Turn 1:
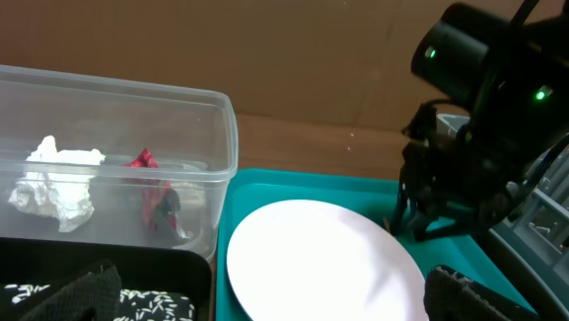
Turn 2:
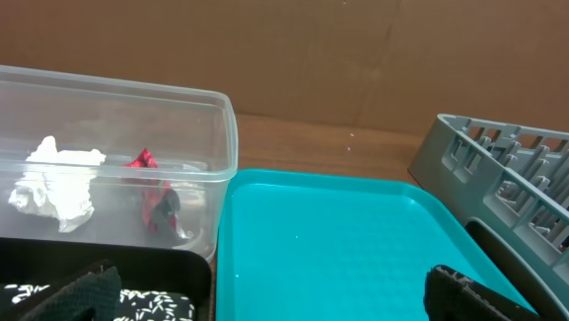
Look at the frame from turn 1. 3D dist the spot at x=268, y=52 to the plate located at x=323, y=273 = 40 centimeters
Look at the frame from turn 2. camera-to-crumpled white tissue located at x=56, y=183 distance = 22 centimeters
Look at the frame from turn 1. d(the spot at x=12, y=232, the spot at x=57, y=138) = 17 centimeters
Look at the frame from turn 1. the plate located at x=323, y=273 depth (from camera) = 30 centimeters
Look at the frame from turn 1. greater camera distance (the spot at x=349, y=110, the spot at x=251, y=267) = The spot at x=349, y=110
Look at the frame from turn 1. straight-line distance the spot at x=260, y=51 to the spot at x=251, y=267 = 40 centimeters
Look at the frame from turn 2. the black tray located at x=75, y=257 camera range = 24 centimeters
